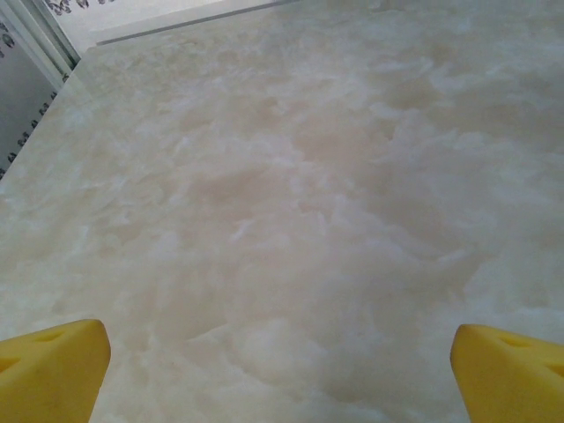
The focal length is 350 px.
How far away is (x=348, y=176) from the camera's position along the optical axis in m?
0.220

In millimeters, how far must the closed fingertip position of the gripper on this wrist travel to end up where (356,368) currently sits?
77

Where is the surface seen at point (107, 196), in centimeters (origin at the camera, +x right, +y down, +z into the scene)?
(-12.6, -1.3, 25.9)

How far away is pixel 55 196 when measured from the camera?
27.3 centimetres

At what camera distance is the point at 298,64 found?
31.0 centimetres

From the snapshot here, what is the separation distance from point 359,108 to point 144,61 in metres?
0.260

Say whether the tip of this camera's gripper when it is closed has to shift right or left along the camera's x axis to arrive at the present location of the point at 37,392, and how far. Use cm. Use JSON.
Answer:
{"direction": "left", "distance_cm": 4.9}

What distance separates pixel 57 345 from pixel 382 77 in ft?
0.899

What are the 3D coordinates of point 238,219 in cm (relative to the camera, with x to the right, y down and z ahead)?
(-2.4, 0.3, 21.9)

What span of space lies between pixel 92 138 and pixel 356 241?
25.6cm

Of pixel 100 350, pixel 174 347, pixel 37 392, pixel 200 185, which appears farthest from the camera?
pixel 200 185

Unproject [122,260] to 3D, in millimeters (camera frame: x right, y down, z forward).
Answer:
(-98, 29, 220)

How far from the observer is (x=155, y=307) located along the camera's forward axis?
0.194 m

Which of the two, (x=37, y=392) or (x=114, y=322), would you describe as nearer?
(x=37, y=392)

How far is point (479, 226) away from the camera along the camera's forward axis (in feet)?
0.593

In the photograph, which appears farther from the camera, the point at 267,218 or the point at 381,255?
the point at 267,218

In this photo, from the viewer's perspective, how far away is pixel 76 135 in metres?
0.321

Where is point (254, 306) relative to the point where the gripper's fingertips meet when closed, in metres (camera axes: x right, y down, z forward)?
(-0.012, 0.014, 0.088)

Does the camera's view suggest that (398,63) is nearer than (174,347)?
No

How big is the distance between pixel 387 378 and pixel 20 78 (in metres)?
0.503

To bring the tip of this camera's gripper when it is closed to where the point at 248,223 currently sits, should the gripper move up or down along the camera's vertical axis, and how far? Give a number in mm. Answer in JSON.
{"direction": "up", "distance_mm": 29}

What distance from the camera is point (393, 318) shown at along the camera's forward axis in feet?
0.534

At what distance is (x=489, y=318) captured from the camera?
0.154 metres

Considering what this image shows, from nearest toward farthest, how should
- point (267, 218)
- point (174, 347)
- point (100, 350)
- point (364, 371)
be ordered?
point (100, 350) < point (364, 371) < point (174, 347) < point (267, 218)

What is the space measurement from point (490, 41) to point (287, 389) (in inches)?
11.59

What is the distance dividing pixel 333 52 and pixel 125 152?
202 millimetres

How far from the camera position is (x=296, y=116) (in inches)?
10.49
